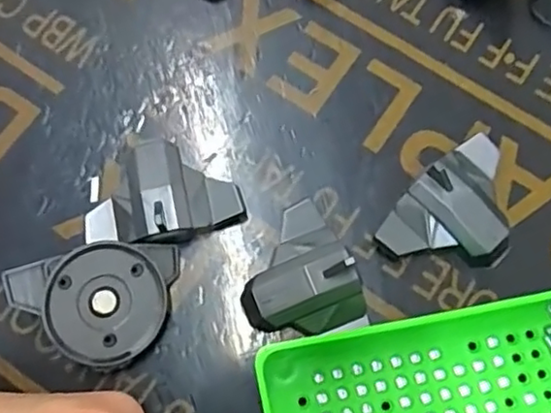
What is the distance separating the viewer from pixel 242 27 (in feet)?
0.897

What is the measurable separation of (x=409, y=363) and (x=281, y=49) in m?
0.138

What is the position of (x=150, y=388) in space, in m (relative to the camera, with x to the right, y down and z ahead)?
(-0.046, 0.067, 0.234)

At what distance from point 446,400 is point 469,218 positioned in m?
0.067

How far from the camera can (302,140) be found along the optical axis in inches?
10.23

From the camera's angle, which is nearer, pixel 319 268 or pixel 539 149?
pixel 319 268

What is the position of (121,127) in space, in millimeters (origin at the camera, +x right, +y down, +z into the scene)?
(-63, -33, 261)

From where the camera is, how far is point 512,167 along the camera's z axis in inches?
10.12

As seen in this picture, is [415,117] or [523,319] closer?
[523,319]

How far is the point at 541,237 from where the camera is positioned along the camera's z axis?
25.0cm

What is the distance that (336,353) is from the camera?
226 millimetres

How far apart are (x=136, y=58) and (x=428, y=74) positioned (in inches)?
4.84

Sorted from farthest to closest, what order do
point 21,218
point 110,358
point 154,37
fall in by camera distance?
point 154,37 → point 21,218 → point 110,358

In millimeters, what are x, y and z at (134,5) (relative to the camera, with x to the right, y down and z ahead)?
(-62, -89, 279)

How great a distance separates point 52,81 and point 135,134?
43 mm

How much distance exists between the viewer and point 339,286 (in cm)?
22.9

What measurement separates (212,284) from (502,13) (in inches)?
6.66

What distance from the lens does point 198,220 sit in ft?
0.788

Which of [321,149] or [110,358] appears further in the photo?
[321,149]

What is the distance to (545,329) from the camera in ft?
0.752

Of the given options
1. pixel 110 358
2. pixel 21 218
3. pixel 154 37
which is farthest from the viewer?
pixel 154 37

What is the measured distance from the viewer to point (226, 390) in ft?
0.765
